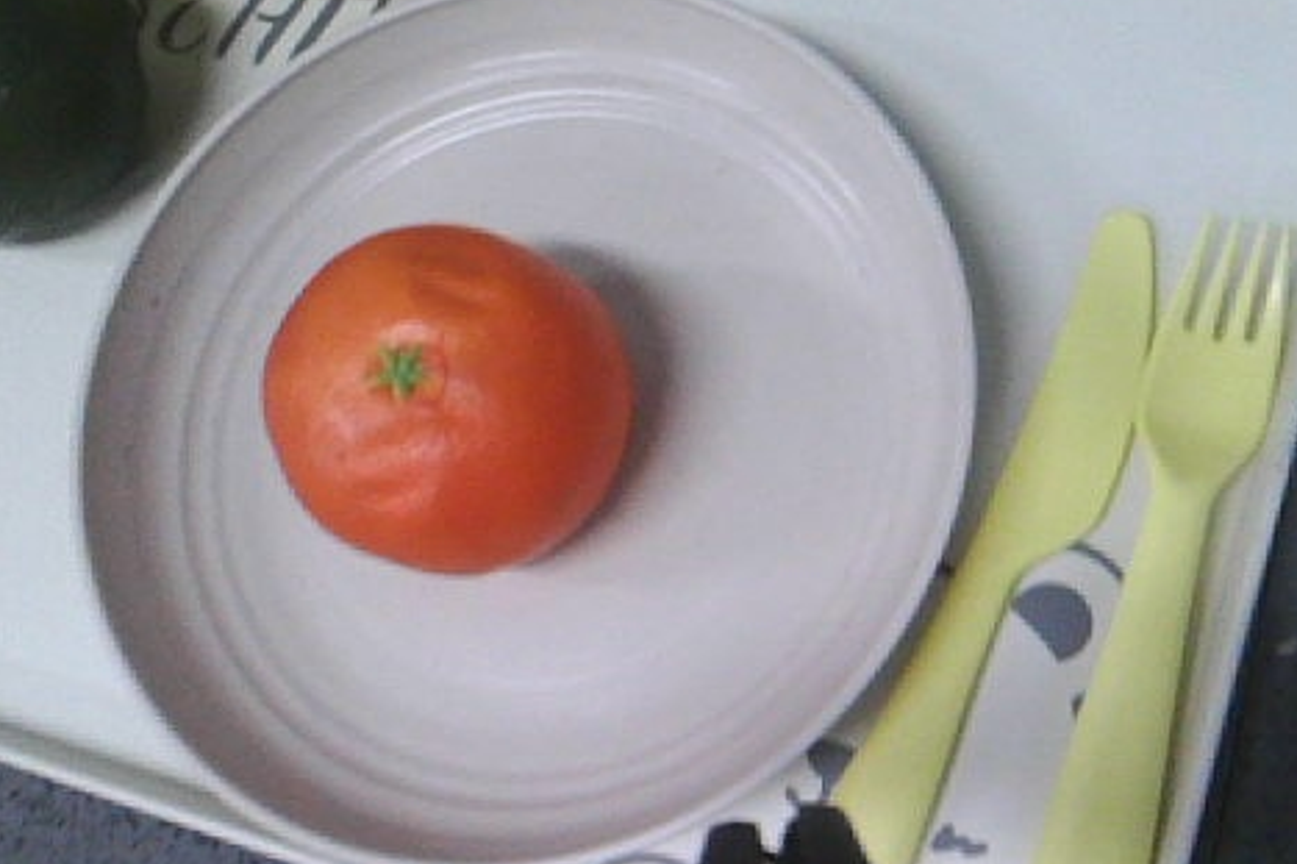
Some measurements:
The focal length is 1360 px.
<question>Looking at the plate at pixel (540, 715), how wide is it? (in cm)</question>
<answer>It's about 20 centimetres across.</answer>
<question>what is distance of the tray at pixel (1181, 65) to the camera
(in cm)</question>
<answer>30 centimetres, roughly.</answer>
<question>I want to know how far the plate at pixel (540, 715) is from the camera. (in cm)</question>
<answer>Approximately 30 centimetres.</answer>
